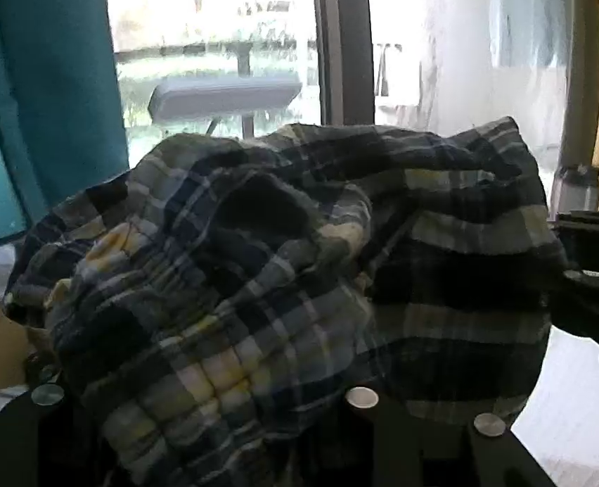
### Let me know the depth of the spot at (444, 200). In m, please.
The camera is separated from the spot at (444, 200) by 0.134 m.

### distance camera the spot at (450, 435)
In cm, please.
The spot at (450, 435) is at a depth of 7.7 cm.

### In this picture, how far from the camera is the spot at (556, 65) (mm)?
The z-distance from the camera to the spot at (556, 65) is 938 mm.

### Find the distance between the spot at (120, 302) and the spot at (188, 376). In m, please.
Straight-line distance, the spot at (120, 302) to the spot at (188, 376): 0.018 m.

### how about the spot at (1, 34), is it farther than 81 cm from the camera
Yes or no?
no

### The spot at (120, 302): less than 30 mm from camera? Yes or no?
no

